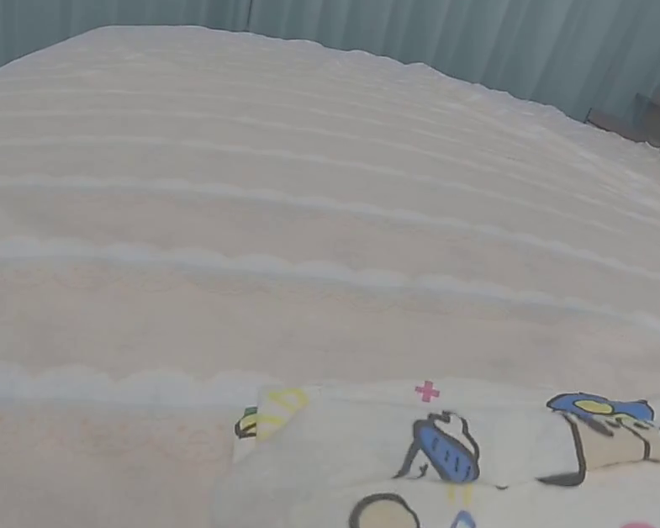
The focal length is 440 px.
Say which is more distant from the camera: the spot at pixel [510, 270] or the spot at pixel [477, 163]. The spot at pixel [477, 163]
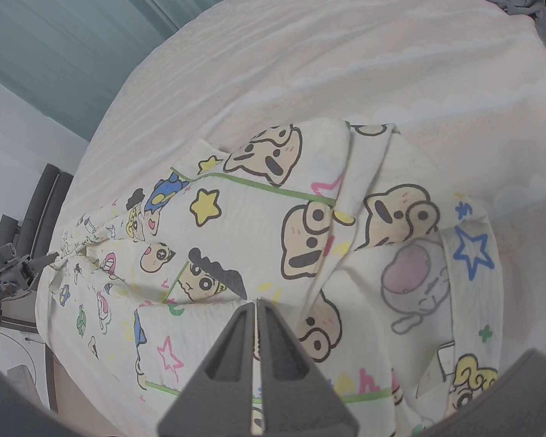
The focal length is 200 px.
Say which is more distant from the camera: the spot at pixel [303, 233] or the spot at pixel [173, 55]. The spot at pixel [173, 55]
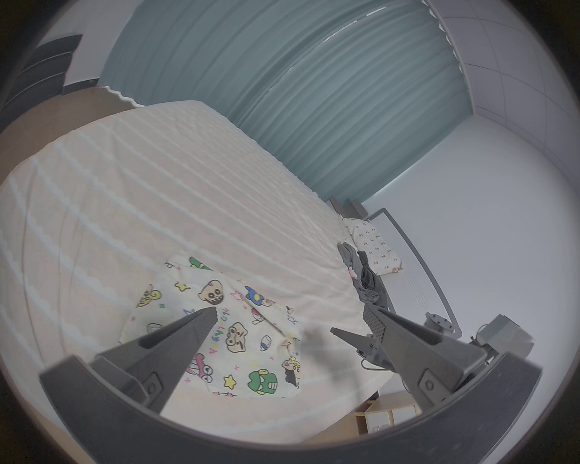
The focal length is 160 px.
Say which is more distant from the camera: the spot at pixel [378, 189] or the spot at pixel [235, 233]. The spot at pixel [378, 189]
